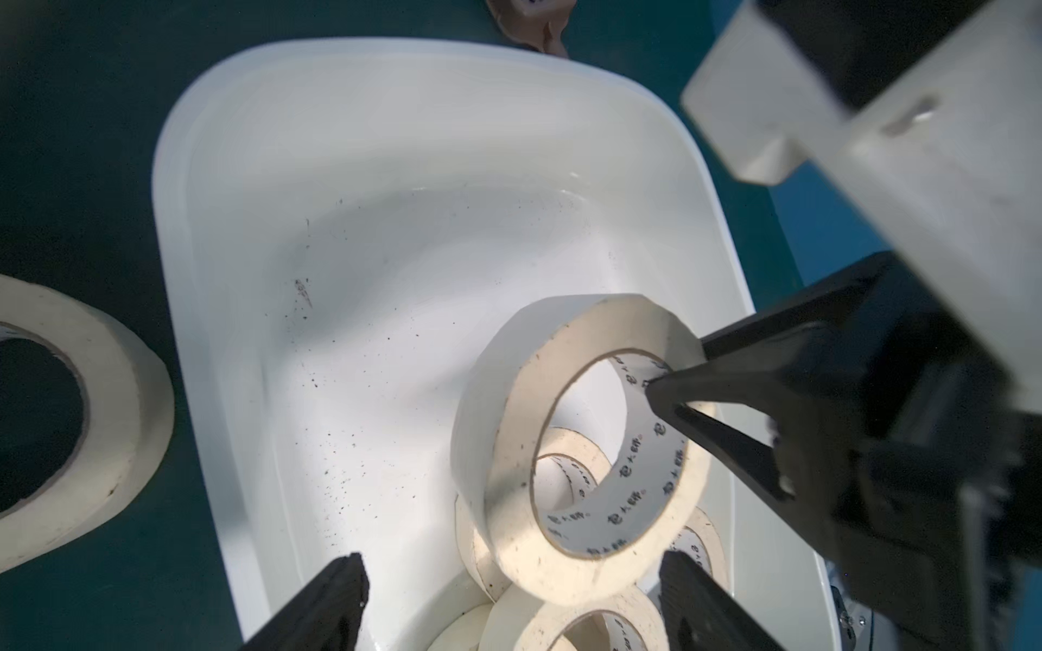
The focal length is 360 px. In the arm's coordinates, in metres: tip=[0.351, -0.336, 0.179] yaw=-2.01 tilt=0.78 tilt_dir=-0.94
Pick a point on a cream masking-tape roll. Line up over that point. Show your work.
Cream masking-tape roll: at (110, 466)
Spot straight below the gripper: (483, 519)
Offset right in the picture ≈ -0.131 m
Offset up in the picture ≈ 0.011 m
Picture right, in the arm's axes = (cos(yaw), sin(yaw)) = (cos(-2.01), sin(-2.01)) = (-0.425, -0.905)
Picture up, in the arm's axes = (-sin(yaw), cos(yaw)) = (0.905, -0.425)
Move = offset right · picture right + offset up · picture up = -0.131 · (-0.425, -0.905) + 0.011 · (0.905, -0.425) = (0.066, 0.114) m
Target = tip + move = (0.351, -0.336) + (0.066, 0.114) = (0.417, -0.222) m
Length of the move = √(0.066² + 0.114²) = 0.132 m
Lined up before the move (within 0.02 m)? 0.132 ≥ 0.02, so no
